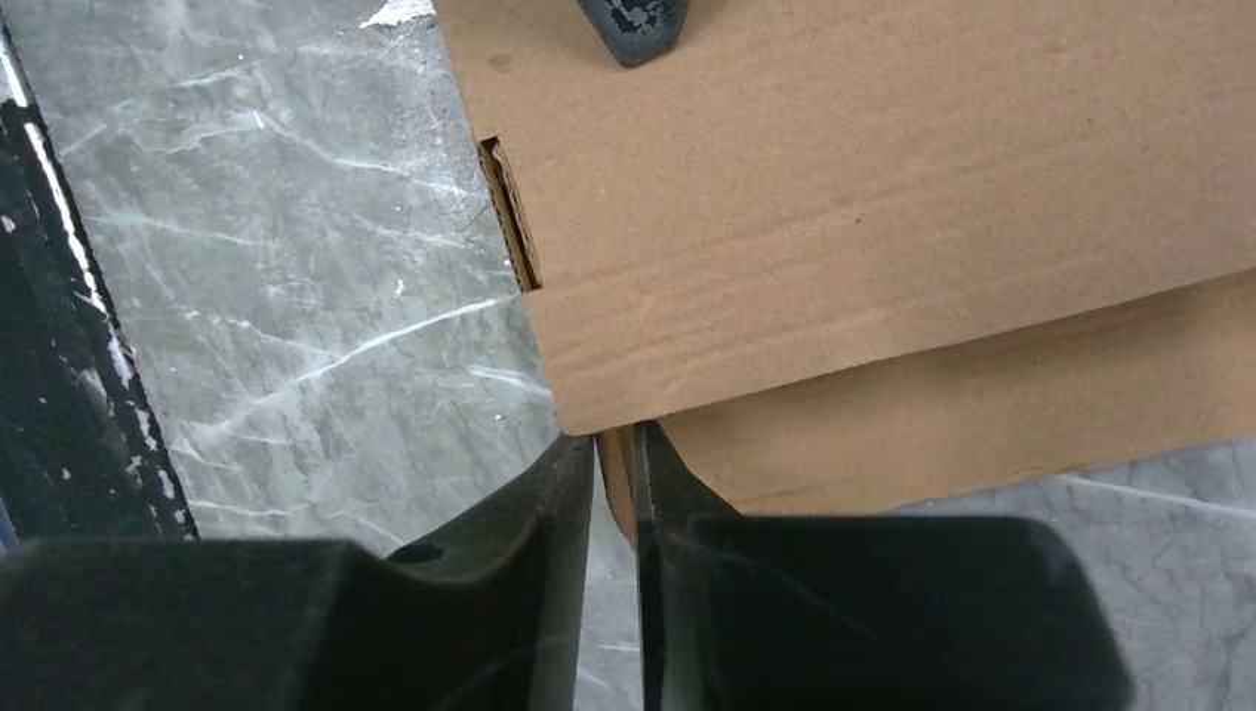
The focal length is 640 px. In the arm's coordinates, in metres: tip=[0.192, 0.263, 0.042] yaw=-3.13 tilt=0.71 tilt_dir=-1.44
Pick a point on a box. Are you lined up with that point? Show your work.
Box: at (879, 225)
Where the gripper would land, going straight down: (631, 399)
Gap right in the picture ≈ 0.052 m
Gap up in the picture ≈ 0.046 m
Picture right, in the arm's axes = (cos(yaw), sin(yaw)) = (cos(-3.13), sin(-3.13)) = (-1.000, -0.012)
Picture up, in the arm's axes = (-sin(yaw), cos(yaw)) = (0.012, -1.000)
Move = gap right * picture right + gap up * picture up = 0.052 * (-1.000, -0.012) + 0.046 * (0.012, -1.000) = (-0.051, -0.047) m
New position = tip + move = (0.192, 0.263) + (-0.051, -0.047) = (0.141, 0.216) m
Distance to move = sqrt((-0.051)^2 + (-0.047)^2) = 0.069 m
Lined up (within 0.02 m)? 0.069 >= 0.02, so no
